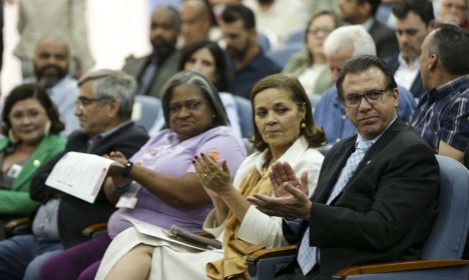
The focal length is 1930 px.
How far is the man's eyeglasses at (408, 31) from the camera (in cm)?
1071.1
